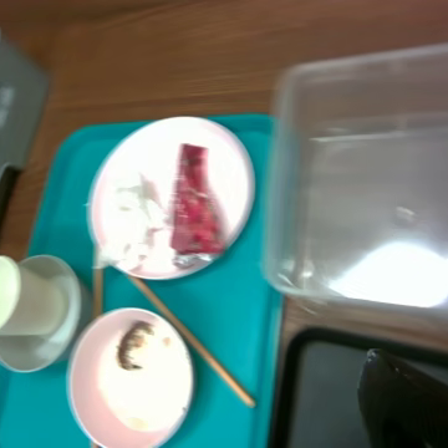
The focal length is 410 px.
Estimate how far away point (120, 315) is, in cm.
38.4
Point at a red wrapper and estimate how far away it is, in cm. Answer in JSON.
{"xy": [197, 238], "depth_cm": 39.3}
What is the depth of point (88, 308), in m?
0.434
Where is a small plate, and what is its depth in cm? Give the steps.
Pixel: (106, 429)
Opposite edges: (69, 378), (192, 378)
Size in pixels = 192 − 69 = 123 px
Physical size ≈ 11.6 cm
Depth = focal length × physical size / size in pixels = 410 × 11.6 / 123 = 38.7 cm
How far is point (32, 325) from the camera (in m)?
0.405
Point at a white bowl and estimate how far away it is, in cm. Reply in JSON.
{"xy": [25, 354], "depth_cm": 43.5}
